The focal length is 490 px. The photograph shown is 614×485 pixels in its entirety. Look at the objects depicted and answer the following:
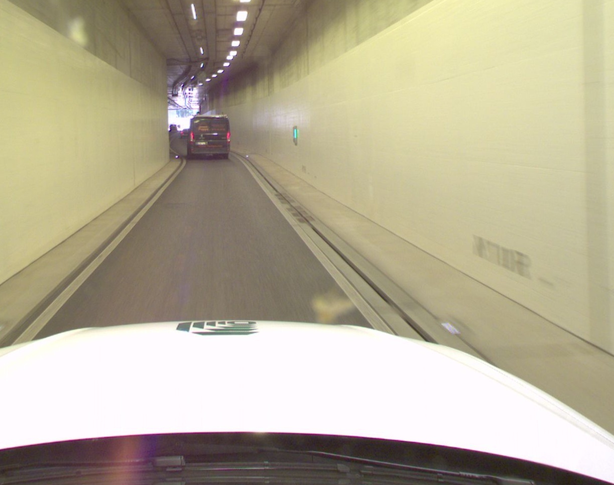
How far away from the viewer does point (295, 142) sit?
15.6 metres

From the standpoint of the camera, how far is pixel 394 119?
7150mm

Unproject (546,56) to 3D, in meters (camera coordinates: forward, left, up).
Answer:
(3.99, -1.81, 1.44)

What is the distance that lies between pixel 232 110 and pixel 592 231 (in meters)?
33.0

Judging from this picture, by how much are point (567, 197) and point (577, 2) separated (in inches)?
54.6

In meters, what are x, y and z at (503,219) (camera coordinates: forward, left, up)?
(4.89, -1.70, 0.26)

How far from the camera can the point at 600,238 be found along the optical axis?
12.5 feet

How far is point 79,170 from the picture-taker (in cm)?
744

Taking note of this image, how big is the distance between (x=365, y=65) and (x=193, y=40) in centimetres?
1075

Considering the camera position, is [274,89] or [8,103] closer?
[8,103]

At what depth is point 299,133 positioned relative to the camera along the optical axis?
49.4ft

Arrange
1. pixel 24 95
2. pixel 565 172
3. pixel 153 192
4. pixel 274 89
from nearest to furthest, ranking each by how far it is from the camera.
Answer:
pixel 565 172 < pixel 24 95 < pixel 153 192 < pixel 274 89

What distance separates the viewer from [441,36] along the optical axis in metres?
5.54

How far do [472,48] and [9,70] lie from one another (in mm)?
4875

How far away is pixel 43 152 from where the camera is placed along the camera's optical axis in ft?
18.9

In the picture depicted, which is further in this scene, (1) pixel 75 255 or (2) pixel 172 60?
(2) pixel 172 60

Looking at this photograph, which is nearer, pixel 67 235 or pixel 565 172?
pixel 565 172

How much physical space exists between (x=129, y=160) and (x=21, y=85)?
7200 millimetres

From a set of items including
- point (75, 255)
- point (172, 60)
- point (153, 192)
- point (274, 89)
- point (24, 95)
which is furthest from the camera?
point (172, 60)

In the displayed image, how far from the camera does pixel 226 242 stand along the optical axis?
279 inches

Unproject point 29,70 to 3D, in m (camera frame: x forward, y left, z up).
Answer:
(5.18, 3.40, 2.02)

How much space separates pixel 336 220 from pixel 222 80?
30.6m

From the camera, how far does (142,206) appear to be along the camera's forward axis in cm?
1004
